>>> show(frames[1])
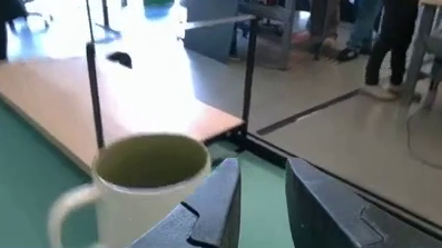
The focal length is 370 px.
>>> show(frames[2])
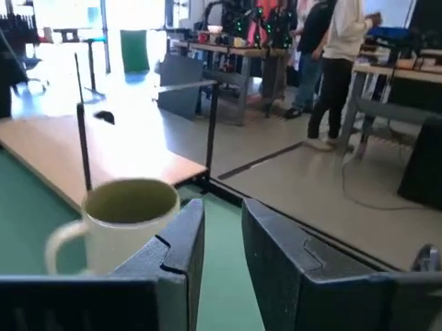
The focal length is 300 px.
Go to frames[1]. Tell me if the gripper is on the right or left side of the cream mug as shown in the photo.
right
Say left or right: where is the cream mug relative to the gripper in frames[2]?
left
